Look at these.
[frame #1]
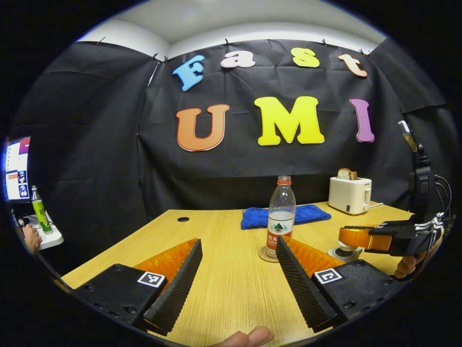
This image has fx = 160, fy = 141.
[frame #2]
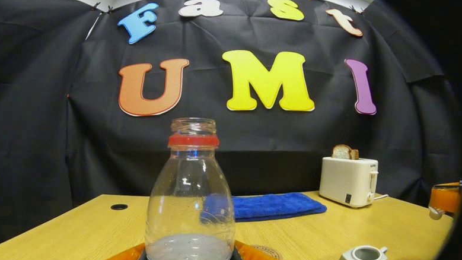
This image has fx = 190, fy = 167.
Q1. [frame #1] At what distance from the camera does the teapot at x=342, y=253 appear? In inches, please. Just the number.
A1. 8.5

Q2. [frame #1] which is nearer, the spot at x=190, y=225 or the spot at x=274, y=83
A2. spot at x=190, y=225

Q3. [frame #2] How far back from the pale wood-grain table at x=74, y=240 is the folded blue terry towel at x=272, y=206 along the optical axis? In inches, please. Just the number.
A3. 10.2

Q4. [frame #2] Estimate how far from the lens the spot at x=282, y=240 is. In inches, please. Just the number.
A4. 12.5

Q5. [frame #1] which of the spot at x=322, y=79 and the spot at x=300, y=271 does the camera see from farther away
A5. spot at x=322, y=79

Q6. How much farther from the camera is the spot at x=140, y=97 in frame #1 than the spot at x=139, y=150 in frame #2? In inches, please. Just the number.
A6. 5.0

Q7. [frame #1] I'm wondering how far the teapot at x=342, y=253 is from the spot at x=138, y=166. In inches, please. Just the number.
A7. 39.7

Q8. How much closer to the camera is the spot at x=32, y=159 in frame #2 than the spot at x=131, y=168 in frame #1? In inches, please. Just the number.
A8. 13.3

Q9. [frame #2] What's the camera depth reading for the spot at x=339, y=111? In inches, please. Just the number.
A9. 27.8

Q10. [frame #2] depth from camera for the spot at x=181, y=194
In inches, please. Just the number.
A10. 3.8

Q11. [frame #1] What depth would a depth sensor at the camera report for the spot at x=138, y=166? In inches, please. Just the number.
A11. 31.5

